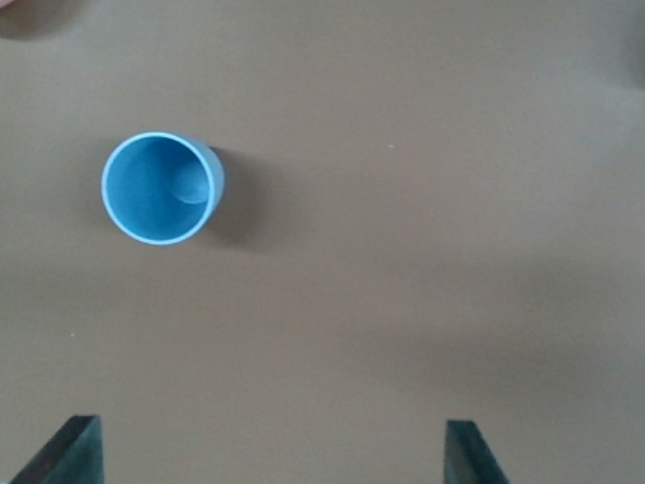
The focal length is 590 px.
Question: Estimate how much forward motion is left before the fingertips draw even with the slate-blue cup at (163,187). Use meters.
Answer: 0.343 meters.

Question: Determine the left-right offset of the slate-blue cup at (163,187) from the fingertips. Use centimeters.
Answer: 11.7 centimeters to the left.

